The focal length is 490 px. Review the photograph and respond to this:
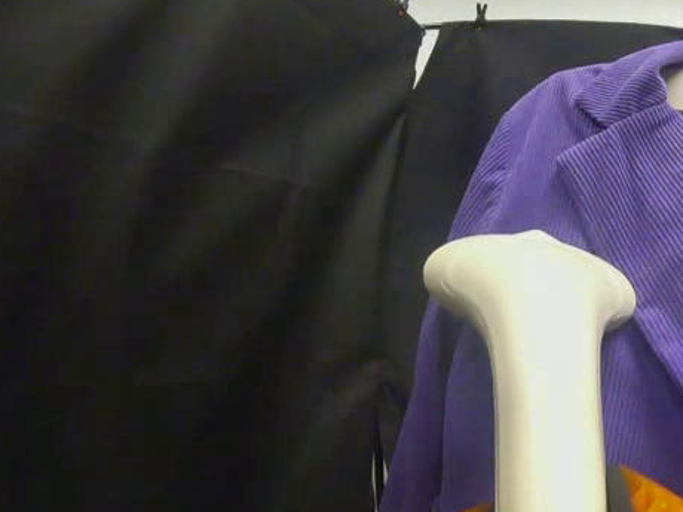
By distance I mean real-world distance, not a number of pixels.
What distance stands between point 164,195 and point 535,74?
3.059 ft

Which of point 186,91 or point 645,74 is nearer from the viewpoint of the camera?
point 645,74

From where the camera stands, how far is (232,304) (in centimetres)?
87.0

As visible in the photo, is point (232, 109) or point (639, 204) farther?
point (232, 109)

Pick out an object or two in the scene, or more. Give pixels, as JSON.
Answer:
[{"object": "black cloth wall", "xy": [132, 236]}]

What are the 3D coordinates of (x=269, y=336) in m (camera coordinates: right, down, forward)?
(-0.147, 0.169, 0.935)

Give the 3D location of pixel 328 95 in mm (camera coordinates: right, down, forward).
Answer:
(-57, -399, 1040)

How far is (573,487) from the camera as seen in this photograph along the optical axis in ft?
0.319

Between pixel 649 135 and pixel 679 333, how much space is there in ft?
0.487

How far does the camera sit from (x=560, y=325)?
13.6 centimetres

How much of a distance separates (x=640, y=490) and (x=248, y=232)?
84.3 centimetres

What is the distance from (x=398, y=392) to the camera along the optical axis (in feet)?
3.704

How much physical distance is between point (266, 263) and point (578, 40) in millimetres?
991

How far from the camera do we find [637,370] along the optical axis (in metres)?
0.212

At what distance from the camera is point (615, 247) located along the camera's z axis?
232mm

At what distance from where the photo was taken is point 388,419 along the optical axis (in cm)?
113.1

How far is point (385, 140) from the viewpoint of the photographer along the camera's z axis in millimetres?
1197

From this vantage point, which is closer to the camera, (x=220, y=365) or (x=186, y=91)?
(x=186, y=91)
